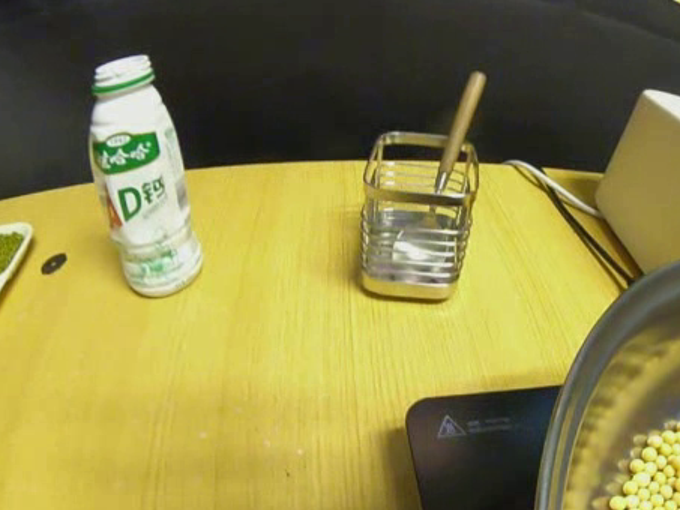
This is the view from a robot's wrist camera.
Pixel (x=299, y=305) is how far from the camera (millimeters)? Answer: 355 mm.
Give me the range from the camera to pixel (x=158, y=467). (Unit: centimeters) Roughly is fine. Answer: 25 cm.
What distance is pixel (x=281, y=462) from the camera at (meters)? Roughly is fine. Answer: 0.25 m.
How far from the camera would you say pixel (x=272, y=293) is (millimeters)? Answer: 367 mm.
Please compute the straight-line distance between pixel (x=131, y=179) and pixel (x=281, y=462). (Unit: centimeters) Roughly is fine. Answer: 22 cm.
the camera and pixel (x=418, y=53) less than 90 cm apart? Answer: Yep.
